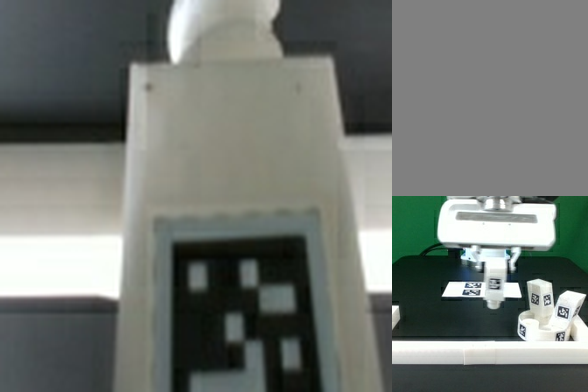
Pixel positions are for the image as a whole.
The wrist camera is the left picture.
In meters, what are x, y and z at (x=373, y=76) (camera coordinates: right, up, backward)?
(0.069, 0.026, -0.208)

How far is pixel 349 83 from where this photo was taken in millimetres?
210

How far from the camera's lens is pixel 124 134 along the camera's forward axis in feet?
0.737

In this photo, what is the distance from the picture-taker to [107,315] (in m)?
0.278

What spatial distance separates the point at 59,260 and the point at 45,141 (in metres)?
0.033

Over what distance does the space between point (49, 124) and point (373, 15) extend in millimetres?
130

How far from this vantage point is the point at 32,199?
0.213m

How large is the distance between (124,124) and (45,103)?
1.25 inches

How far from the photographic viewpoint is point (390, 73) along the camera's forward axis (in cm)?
20.7

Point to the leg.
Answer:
(236,274)

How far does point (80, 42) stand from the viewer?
206mm

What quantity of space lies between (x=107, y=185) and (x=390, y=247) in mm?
110

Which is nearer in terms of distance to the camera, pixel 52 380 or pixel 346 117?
pixel 346 117

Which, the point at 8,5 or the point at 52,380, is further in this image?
the point at 52,380

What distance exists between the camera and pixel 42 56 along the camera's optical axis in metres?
0.209

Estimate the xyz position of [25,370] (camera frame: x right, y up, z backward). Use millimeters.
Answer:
(-94, -54, -300)

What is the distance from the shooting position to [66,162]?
0.724ft
